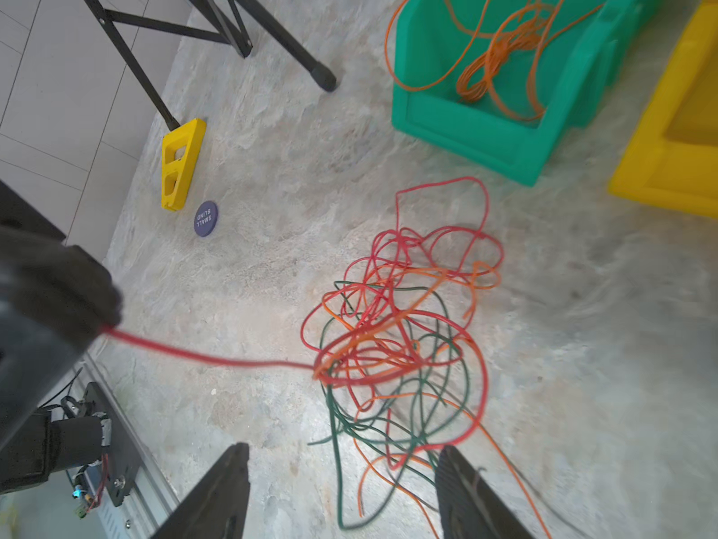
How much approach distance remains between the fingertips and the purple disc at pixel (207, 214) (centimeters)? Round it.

36 centimeters

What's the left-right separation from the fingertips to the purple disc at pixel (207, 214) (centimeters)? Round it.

19 centimeters left

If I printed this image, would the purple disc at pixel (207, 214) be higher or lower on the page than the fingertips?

higher

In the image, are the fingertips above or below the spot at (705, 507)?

above

